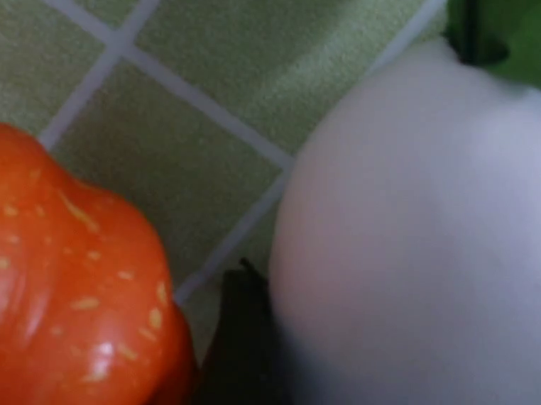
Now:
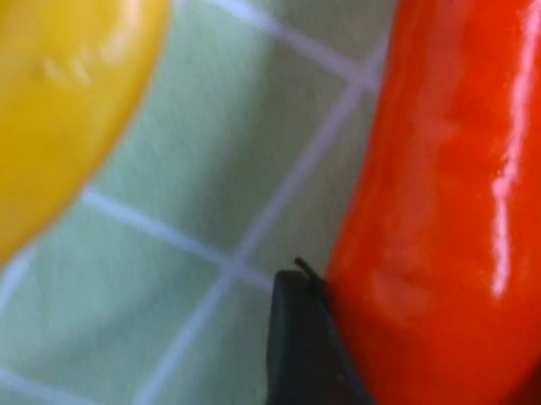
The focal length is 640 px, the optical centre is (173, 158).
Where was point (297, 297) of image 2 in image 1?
on the gripper
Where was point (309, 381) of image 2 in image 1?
on the gripper
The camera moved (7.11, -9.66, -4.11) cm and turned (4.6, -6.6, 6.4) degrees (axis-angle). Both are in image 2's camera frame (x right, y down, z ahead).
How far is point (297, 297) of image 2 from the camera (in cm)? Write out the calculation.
Same point in image 1: it moves with the camera, so can't triangulate
Estimated depth ≈ 10.3 cm
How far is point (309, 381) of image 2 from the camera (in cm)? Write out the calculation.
Same point in image 1: it moves with the camera, so can't triangulate
Estimated depth ≈ 8.0 cm
